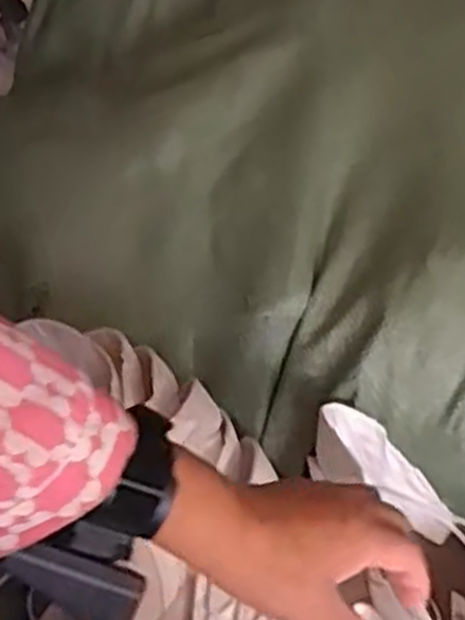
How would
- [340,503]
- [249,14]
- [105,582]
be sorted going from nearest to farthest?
[105,582] < [340,503] < [249,14]

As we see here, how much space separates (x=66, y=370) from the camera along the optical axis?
0.368 meters

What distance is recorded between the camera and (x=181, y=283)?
692mm

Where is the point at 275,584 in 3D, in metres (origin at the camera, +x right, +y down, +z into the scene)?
(0.020, 0.129, 0.423)

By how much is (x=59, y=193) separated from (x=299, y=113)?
0.228 metres

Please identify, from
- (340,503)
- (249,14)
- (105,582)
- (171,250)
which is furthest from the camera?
(249,14)

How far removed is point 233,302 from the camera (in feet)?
2.245

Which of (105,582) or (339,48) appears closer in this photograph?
(105,582)

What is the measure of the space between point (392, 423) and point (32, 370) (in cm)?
35.7

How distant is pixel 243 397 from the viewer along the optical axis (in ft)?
2.216

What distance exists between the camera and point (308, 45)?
0.748 metres

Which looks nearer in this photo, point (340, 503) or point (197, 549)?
point (197, 549)

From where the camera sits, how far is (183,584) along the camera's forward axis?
587 millimetres

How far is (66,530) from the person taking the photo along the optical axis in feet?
1.284

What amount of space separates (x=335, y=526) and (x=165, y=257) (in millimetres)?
322

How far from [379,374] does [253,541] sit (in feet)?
0.805

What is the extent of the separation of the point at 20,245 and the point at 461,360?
14.84 inches

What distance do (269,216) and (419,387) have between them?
181 mm

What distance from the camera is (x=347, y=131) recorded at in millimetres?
717

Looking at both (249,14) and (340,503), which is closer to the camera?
(340,503)

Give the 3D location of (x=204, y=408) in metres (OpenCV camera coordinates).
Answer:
(-0.022, 0.073, 0.643)

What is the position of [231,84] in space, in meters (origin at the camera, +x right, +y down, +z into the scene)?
(0.000, -0.206, 0.733)

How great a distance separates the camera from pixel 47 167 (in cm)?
73.8
